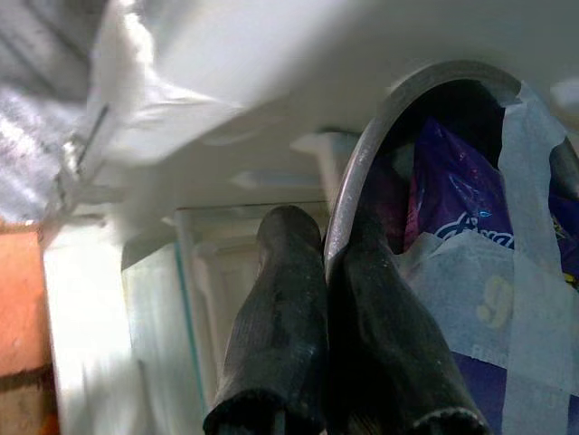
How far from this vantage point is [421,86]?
104 millimetres

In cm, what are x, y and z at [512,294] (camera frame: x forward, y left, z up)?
(11.0, -6.8, -2.5)

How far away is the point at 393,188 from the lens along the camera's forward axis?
0.12 m

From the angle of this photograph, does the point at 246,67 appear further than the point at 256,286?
Yes

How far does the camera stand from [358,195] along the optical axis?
0.09m

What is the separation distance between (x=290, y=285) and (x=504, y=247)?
0.277 ft

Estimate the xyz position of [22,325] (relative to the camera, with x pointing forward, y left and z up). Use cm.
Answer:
(54.6, 40.0, -16.9)

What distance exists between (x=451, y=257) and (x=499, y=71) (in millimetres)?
62

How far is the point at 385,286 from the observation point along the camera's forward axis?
65mm

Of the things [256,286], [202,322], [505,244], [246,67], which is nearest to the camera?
[256,286]

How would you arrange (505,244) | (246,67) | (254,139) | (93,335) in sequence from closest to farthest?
(246,67), (505,244), (254,139), (93,335)

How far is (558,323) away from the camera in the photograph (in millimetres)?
115

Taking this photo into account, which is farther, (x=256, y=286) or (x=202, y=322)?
(x=202, y=322)

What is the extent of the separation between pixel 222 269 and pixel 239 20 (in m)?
0.24

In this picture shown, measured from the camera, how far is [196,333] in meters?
0.28

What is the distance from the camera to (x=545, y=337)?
0.11 metres

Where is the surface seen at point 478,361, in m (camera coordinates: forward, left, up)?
(0.102, -0.054, -0.041)

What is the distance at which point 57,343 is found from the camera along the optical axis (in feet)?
1.38

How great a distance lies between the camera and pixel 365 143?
0.09m

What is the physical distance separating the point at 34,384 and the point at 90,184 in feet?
1.80

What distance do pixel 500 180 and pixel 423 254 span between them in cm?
4.2

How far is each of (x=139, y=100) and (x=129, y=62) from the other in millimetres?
12
